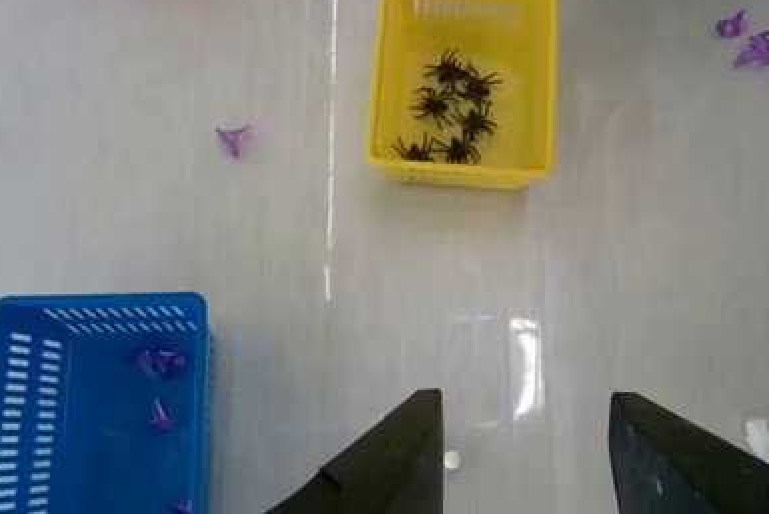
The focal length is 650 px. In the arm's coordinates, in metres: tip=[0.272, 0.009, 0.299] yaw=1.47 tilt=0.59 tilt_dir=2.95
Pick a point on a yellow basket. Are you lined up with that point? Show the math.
Yellow basket: pixel (468, 1)
Where the gripper would land: (459, 454)
Error right in the image ≈ 0.005 m
Error up in the image ≈ 0.303 m
Image right, in the arm's axes = (cos(yaw), sin(yaw)) = (cos(1.47), sin(1.47)) = (0.101, 0.995)
Image up, in the arm's axes = (-sin(yaw), cos(yaw)) = (-0.995, 0.101)
Move = error right × image right + error up × image up = 0.005 × (0.101, 0.995) + 0.303 × (-0.995, 0.101) = (-0.301, 0.036) m
Goal = tip + move = (0.272, 0.009) + (-0.301, 0.036) = (-0.029, 0.045) m
Length of the move = √((-0.301)² + 0.036²) = 0.303 m
Lined up (within 0.02 m)? 0.303 ≥ 0.02, so no
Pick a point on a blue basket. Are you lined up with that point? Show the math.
Blue basket: pixel (90, 479)
Where the gripper would land: (459, 454)
Error right in the image ≈ -0.221 m
Error up in the image ≈ -0.015 m
Image right, in the arm's axes = (cos(yaw), sin(yaw)) = (cos(1.47), sin(1.47)) = (0.101, 0.995)
Image up, in the arm's axes = (-sin(yaw), cos(yaw)) = (-0.995, 0.101)
Move = error right × image right + error up × image up = -0.221 × (0.101, 0.995) + (-0.015) × (-0.995, 0.101) = (-0.007, -0.221) m
Goal = tip + move = (0.272, 0.009) + (-0.007, -0.221) = (0.265, -0.212) m
Length of the move = √((-0.007)² + (-0.221)²) = 0.221 m
Lined up (within 0.02 m)? 0.221 ≥ 0.02, so no
